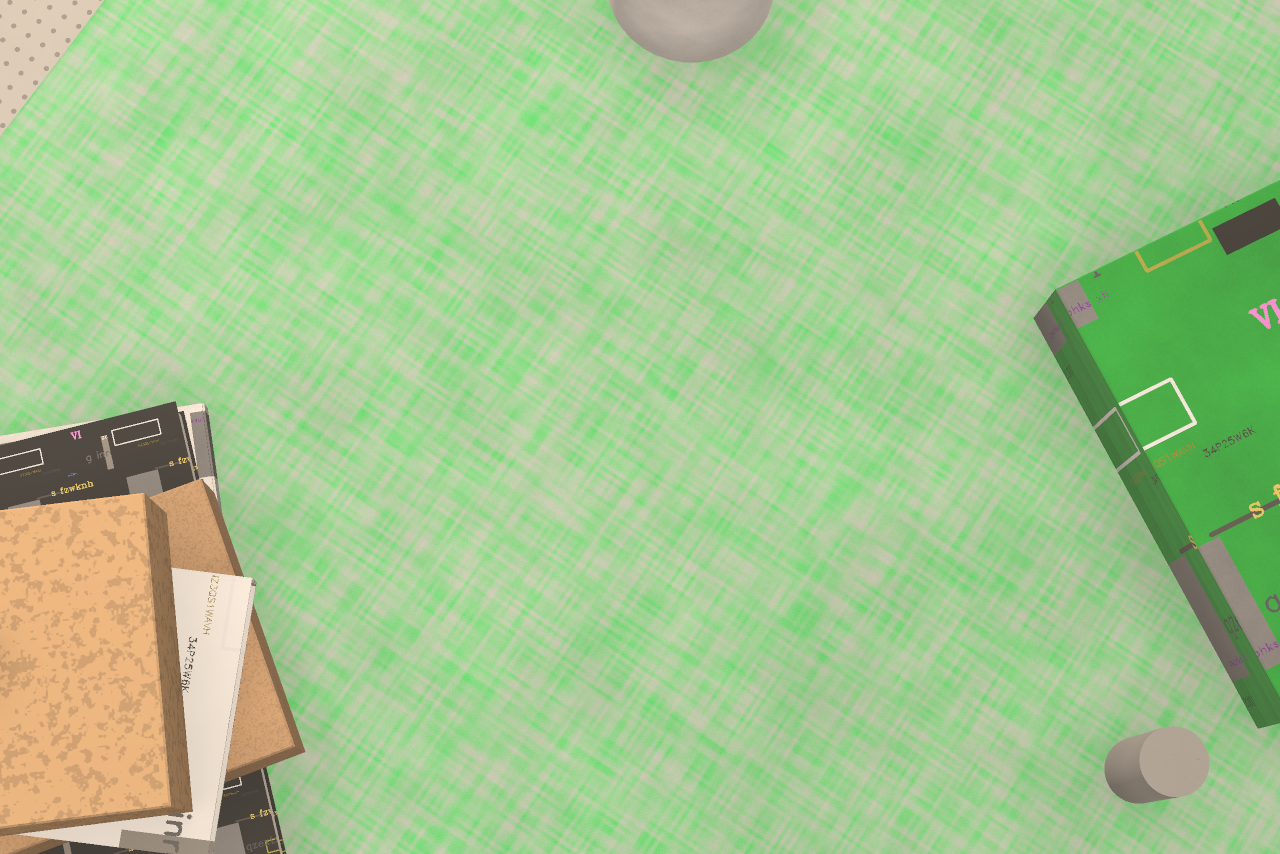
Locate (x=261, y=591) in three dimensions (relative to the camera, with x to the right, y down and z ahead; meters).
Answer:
(-0.172, 0.075, 1.039)

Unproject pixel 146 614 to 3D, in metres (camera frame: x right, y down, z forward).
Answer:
(-0.195, 0.074, 0.901)

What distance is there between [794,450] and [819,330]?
0.06 m

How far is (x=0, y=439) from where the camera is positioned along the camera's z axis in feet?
3.41

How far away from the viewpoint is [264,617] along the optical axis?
1037 mm

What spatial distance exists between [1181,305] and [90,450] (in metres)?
0.49

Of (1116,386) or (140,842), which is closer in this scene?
(140,842)

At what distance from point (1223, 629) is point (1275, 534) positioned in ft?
0.16

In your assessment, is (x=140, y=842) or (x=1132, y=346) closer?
(x=140, y=842)

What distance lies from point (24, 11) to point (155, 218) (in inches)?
42.40

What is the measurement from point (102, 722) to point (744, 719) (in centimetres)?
29.4

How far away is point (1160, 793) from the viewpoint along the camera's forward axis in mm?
963

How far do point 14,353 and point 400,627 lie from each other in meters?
0.22

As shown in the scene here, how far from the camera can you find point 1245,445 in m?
1.01

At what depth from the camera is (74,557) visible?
0.91 meters

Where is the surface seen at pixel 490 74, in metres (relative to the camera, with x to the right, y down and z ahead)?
(-0.072, -0.169, 1.092)

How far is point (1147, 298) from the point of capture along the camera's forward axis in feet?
3.35

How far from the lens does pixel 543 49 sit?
1.09 metres

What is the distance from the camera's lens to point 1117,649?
1043 millimetres

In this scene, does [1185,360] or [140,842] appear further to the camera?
[1185,360]

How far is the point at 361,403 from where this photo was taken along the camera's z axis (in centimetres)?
105.8
